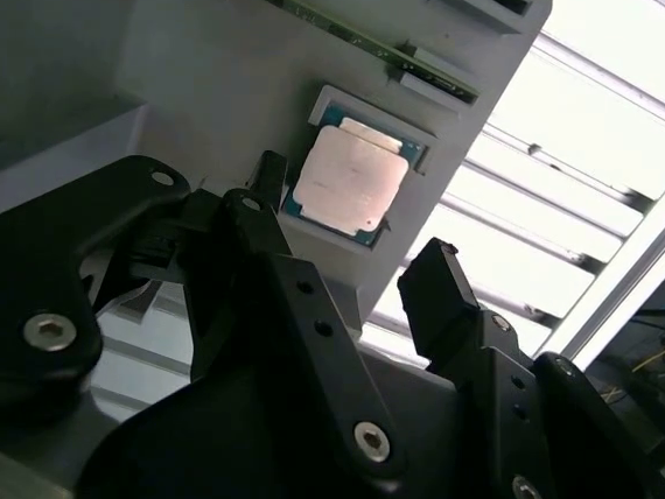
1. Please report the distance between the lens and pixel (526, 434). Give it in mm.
79 mm
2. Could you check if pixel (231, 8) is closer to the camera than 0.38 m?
yes
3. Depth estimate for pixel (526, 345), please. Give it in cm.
27.6 cm
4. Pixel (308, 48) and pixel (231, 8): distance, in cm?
3.5 cm
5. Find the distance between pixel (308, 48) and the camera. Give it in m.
0.195 m
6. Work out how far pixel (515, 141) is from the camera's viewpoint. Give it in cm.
22.4 cm
